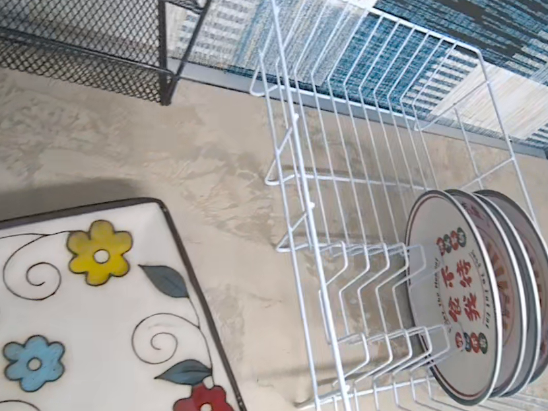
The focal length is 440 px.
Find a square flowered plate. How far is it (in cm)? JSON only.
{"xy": [35, 374], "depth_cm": 30.0}
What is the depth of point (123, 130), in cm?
42.8
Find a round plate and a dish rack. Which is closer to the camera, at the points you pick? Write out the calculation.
Round plate: at (449, 277), depth ≈ 45.7 cm
Dish rack: at (356, 76), depth ≈ 59.3 cm
Comparison: 45.7 < 59.3
Closer: round plate
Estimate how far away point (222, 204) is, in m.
0.457
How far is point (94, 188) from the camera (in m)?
0.395
